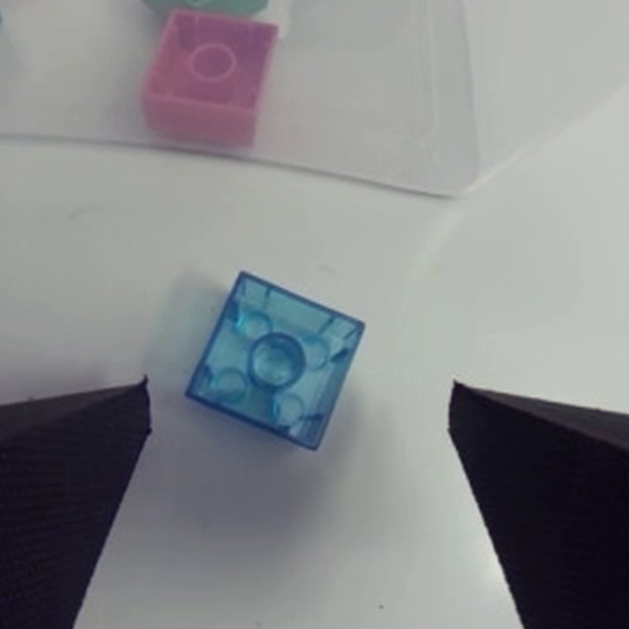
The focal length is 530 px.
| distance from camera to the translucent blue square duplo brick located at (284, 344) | 119 millimeters. |
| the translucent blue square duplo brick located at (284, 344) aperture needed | 31 millimeters. |
